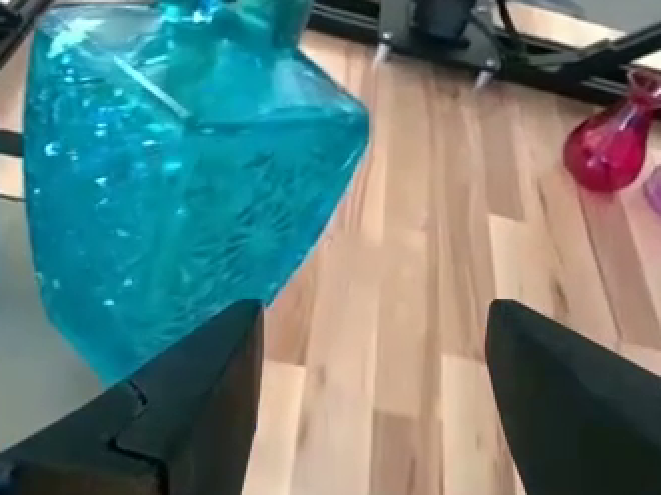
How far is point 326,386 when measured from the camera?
1.303 ft

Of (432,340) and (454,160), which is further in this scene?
(454,160)

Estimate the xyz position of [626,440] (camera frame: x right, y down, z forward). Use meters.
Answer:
(0.031, 0.020, 0.068)

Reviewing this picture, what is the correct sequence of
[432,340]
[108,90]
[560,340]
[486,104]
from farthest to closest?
[486,104] → [432,340] → [108,90] → [560,340]

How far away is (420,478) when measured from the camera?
0.37 metres

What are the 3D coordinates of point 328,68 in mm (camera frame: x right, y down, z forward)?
(-2, -171, 610)

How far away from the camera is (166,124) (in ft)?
0.42

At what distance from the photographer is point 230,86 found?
135 millimetres

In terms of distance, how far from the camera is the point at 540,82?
0.67m

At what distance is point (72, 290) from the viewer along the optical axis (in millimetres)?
168

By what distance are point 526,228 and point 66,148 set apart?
0.44m

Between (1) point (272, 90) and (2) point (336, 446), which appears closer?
(1) point (272, 90)

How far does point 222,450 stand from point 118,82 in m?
0.09

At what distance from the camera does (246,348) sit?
89 mm

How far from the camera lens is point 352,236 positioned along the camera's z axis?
0.48 metres

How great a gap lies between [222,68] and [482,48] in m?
0.57

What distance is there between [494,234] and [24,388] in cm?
39.0

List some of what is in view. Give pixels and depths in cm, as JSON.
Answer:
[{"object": "tilted vase", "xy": [182, 182], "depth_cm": 13.3}]
